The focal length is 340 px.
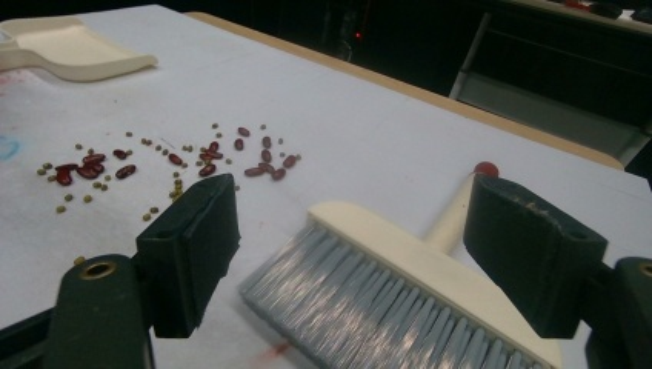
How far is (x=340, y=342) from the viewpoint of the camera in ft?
0.57

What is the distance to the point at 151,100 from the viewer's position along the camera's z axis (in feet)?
1.15

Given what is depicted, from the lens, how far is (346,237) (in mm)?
221

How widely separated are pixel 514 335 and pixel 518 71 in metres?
1.62

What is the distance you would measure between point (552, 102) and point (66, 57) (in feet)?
5.62

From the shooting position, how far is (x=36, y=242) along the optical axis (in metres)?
0.20

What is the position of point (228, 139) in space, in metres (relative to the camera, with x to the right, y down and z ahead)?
(-0.092, -0.043, 0.317)

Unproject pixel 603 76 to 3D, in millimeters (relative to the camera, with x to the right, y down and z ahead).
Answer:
(1124, -437, 1341)

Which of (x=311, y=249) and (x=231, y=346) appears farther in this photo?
(x=311, y=249)

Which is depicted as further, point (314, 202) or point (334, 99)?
point (334, 99)

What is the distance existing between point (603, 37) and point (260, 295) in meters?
1.22

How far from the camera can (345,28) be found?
189.4 centimetres

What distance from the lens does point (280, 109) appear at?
1.240 ft

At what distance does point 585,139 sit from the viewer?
4.805 feet

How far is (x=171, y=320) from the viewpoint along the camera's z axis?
0.221ft

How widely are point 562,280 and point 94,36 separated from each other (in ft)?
1.88

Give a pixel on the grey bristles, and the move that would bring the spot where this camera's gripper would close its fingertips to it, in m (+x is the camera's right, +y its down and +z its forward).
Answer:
(385, 306), offset (0.026, 0.064, 0.081)

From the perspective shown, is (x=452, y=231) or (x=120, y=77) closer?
(x=452, y=231)
